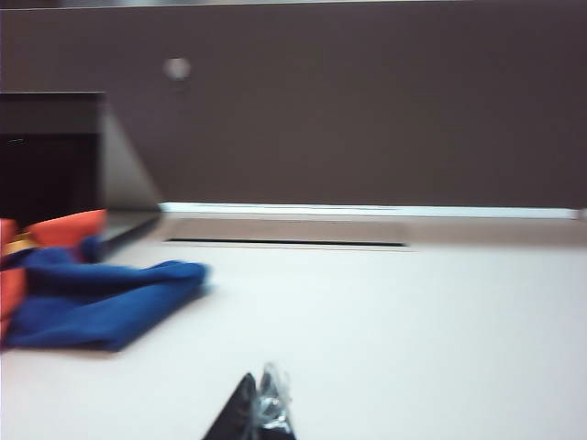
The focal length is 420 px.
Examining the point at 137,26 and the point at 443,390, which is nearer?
the point at 443,390

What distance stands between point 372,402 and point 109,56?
653 mm

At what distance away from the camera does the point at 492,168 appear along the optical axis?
0.70 meters

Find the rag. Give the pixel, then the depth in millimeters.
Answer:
(55, 229), 615 millimeters

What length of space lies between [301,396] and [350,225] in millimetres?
398

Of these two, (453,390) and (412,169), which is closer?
(453,390)

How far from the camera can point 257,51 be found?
0.66 metres

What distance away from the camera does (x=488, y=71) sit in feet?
2.12

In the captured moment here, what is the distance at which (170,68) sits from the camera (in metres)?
0.68

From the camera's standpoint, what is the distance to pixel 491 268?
0.56 m

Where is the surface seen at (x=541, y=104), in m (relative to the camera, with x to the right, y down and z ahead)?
(0.381, -0.180, 0.658)

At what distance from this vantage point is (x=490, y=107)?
2.187ft

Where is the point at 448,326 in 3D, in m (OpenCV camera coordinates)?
(0.156, 0.112, 0.434)

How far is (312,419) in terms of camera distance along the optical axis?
32.2 cm

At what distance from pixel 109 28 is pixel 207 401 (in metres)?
0.60

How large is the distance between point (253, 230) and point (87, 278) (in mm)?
279

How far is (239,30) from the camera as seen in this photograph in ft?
2.15

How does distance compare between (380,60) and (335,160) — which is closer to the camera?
(380,60)
